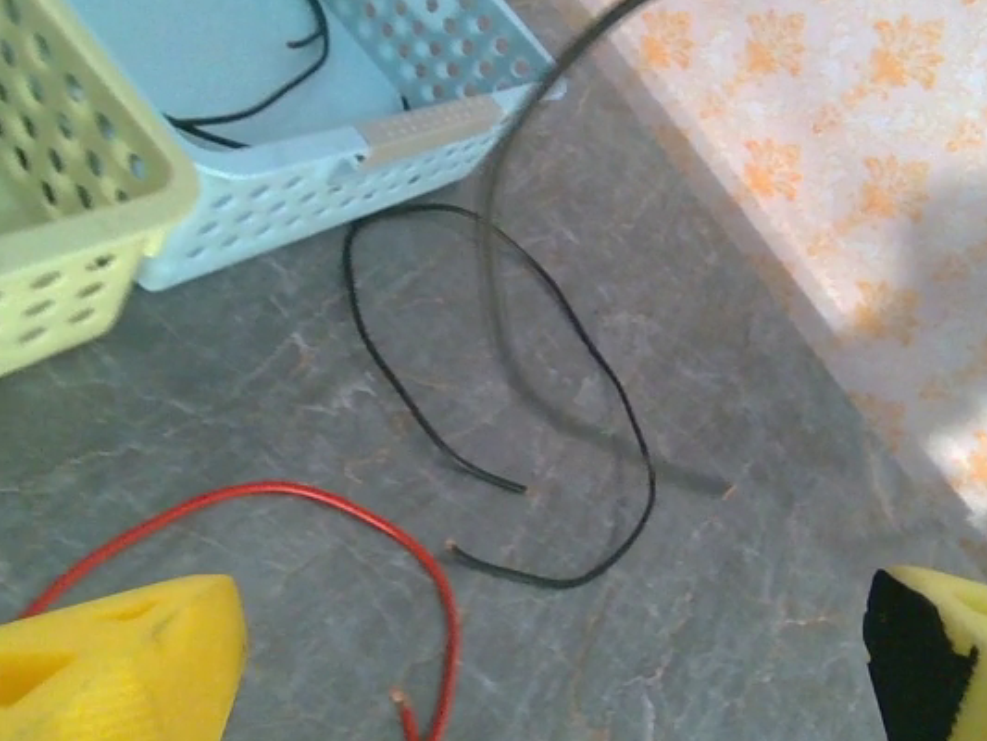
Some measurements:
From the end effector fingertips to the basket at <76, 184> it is 21.4cm.
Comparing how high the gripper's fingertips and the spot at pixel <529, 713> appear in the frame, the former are higher.
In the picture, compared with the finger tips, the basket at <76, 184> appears higher.
